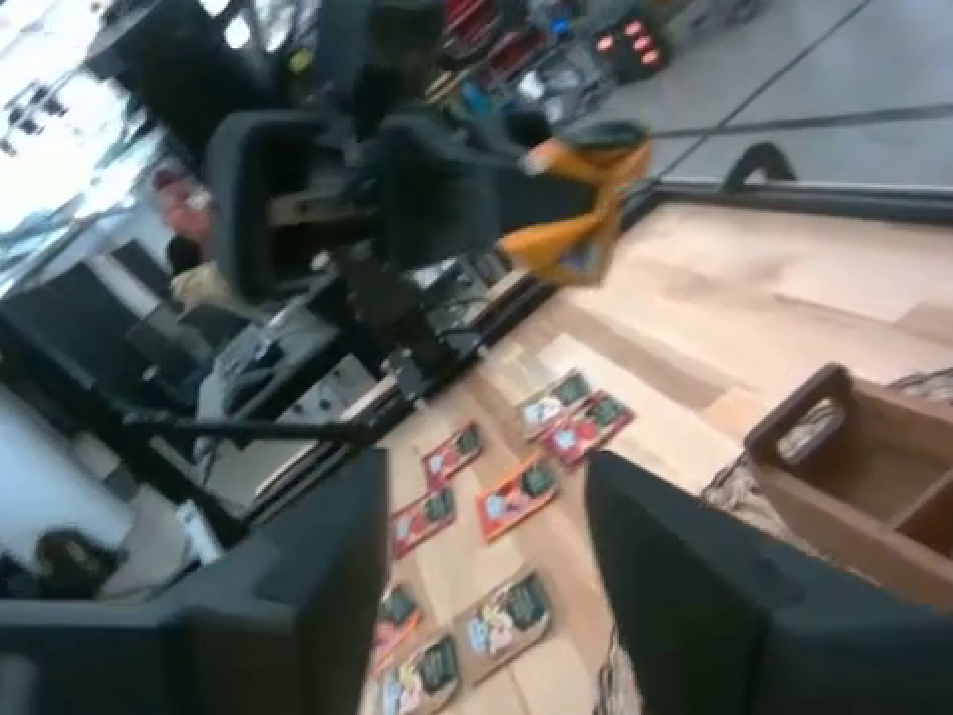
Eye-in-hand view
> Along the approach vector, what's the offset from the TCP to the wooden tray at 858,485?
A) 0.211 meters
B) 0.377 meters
A) 0.211 meters
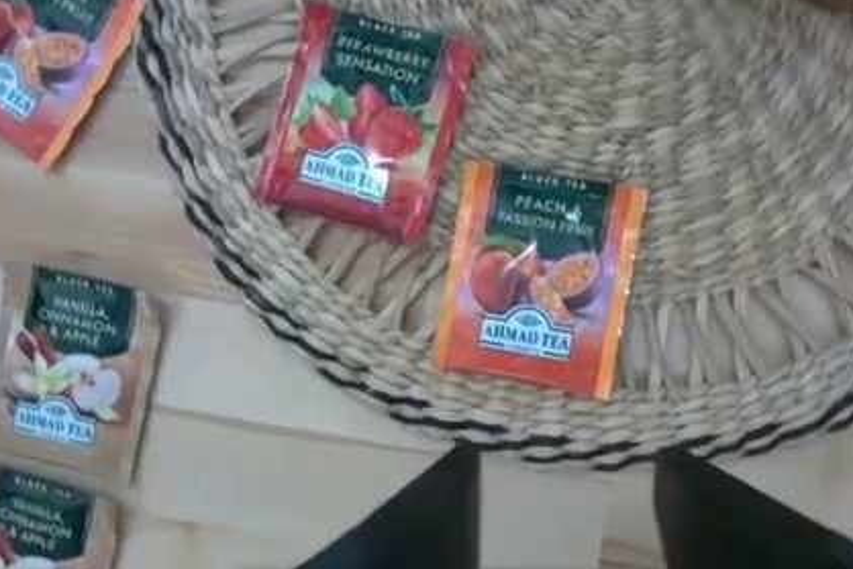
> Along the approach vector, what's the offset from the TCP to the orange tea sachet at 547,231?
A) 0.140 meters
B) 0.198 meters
A) 0.140 meters
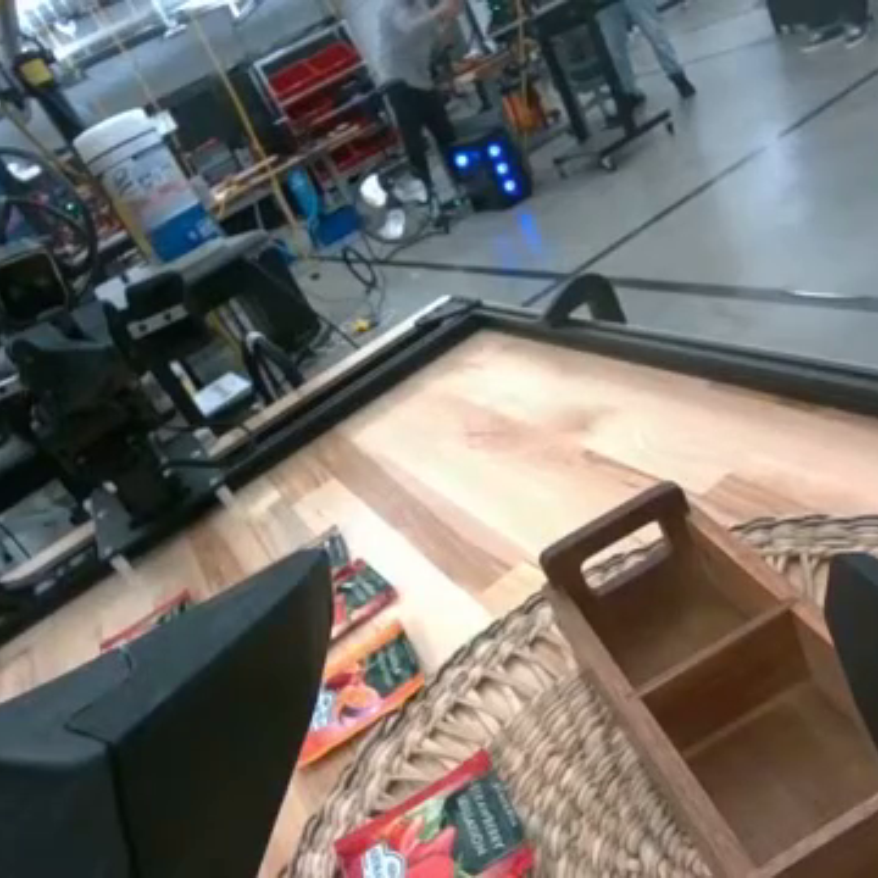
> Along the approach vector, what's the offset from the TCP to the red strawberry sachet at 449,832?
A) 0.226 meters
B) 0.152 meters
B) 0.152 meters
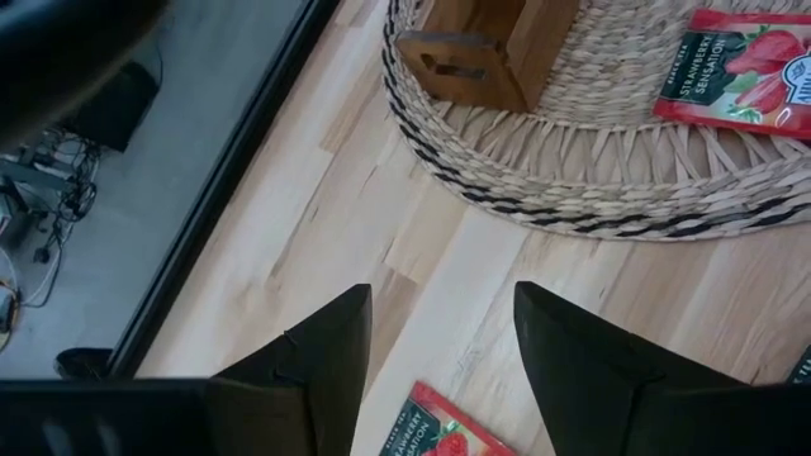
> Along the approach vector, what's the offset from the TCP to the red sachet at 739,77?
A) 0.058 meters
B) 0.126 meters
B) 0.126 meters
